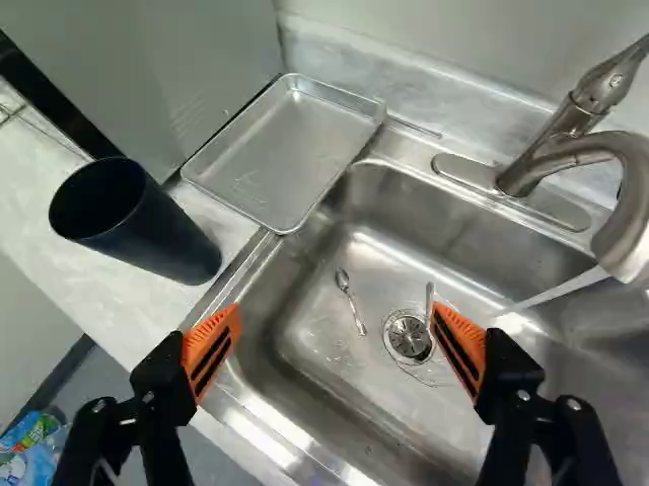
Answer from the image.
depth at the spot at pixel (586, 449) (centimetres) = 8.2
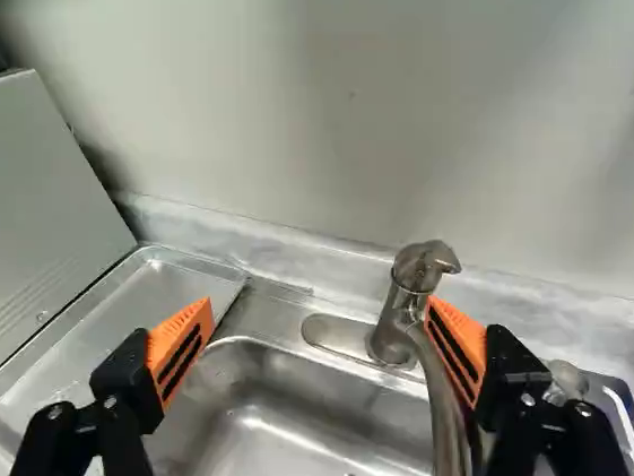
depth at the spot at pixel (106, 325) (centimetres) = 41.7
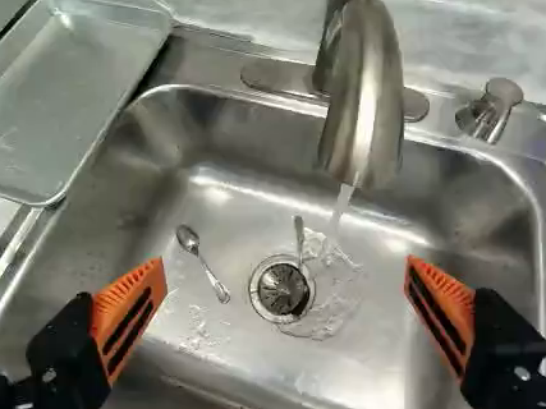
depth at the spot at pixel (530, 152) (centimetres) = 37.4
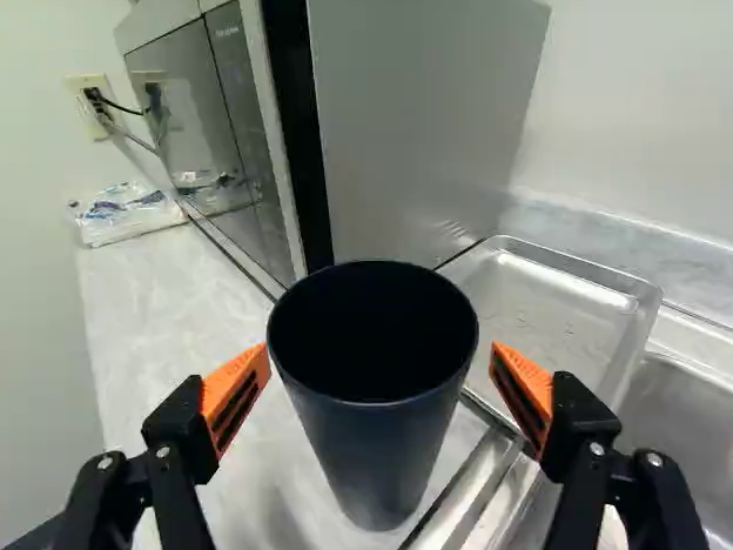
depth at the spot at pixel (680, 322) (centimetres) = 33.1
